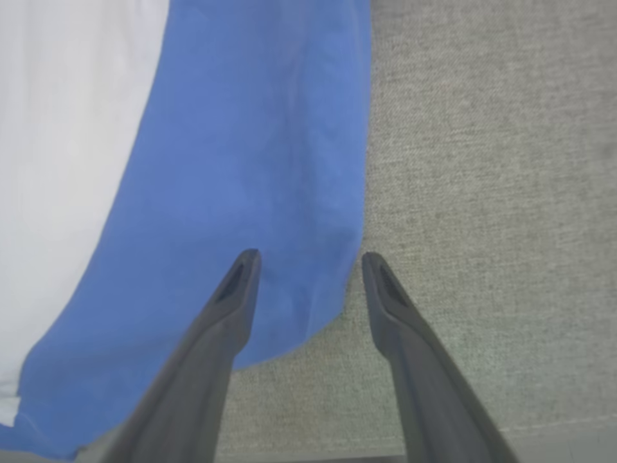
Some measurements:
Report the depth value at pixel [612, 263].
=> It's 10.3 cm away.
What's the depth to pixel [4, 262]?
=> Roughly 12.5 cm.
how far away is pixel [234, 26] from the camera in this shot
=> Approximately 11.6 cm.
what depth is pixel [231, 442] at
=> Depth: 12.5 cm.
